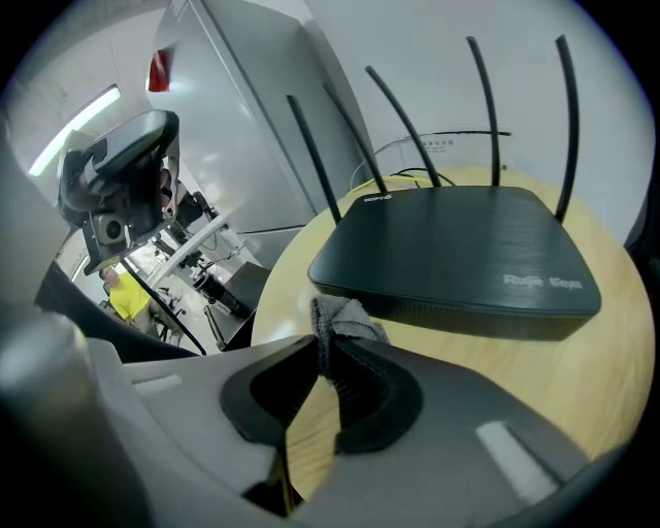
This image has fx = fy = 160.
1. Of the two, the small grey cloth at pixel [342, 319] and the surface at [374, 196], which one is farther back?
The surface at [374, 196]
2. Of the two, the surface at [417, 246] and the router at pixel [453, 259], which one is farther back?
The surface at [417, 246]
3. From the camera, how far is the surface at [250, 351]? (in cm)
~7.0 centimeters
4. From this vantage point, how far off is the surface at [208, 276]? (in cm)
~49.6 centimeters
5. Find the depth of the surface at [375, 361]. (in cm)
~6.5 centimeters
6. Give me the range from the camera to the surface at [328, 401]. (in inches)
~3.8 inches
